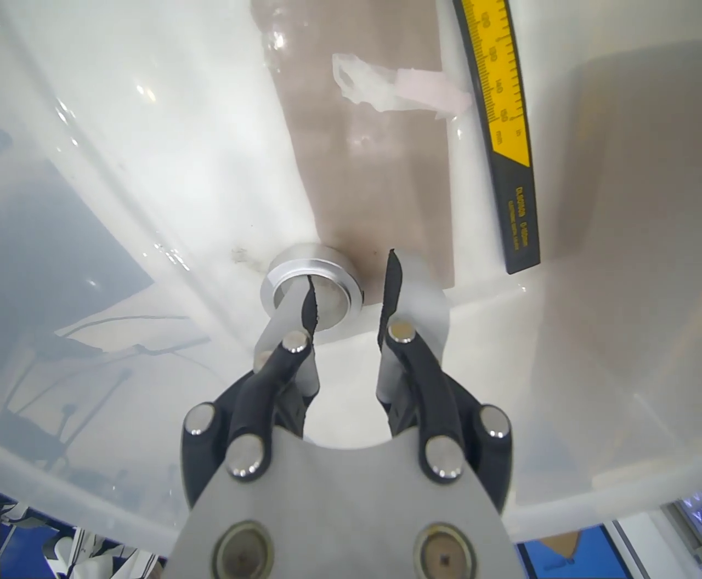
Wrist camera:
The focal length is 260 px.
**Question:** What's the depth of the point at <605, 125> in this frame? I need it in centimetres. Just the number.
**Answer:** 9.7

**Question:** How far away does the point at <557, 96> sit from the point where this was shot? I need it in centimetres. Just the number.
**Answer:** 9.3

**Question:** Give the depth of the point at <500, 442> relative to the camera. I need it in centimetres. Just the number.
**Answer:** 6.4

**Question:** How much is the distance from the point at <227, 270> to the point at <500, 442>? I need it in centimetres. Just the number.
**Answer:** 13.2

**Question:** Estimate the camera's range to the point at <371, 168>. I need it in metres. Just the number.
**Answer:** 0.108

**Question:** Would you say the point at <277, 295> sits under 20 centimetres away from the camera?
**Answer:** Yep.

